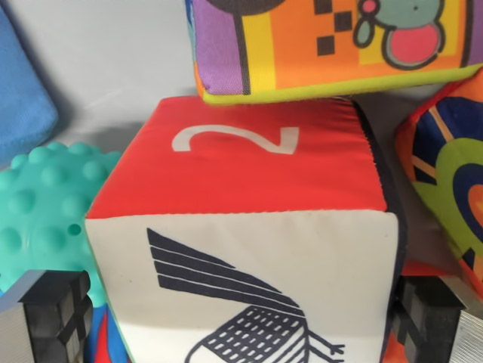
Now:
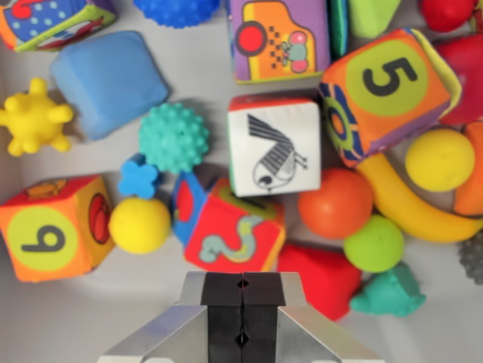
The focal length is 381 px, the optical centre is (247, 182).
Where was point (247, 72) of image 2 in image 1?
[235, 68]
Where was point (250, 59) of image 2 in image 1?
[247, 23]
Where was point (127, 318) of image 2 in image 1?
out of view
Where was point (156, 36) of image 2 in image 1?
out of view
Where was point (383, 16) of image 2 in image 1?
out of view
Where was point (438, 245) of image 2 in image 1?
out of view
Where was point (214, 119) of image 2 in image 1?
hidden
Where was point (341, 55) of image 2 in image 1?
out of view
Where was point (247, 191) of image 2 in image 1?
out of view
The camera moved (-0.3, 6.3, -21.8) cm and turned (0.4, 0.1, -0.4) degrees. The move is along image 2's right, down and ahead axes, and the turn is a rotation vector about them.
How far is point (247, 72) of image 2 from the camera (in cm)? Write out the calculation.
Same point in image 1: (235, 68)
Lens distortion: small
Corrected for the turn = (235, 68) rotated by (-0.4, -0.1, 0.4) degrees = (235, 71)
Shift in x = 235 - 247 = -12 px
Pixels from centre = 235 - 247 = -12 px
Depth = (focal length · move right - pixels from centre · move ahead) / shift = (381 · (-0.3) - (-12) · (-21.8)) / (-12) = (-114.3 - 261.6) / (-12) = -375.9 / (-12) = 31.3 cm
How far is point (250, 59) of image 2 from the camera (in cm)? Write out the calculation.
Same point in image 1: (247, 23)
Lens distortion: small
Corrected for the turn = (247, 23) rotated by (-0.4, -0.1, 0.4) degrees = (247, 26)
Shift in y = 26 - 59 = -33 px
Pixels from centre = 26 - 182 = -156 px
Depth = (focal length · move down - pixels from centre · move ahead) / shift = (381 · 6.3 - (-156) · (-21.8)) / (-33) = (2400.3 - 3400.8) / (-33) = -1000.5 / (-33) = 30.3 cm
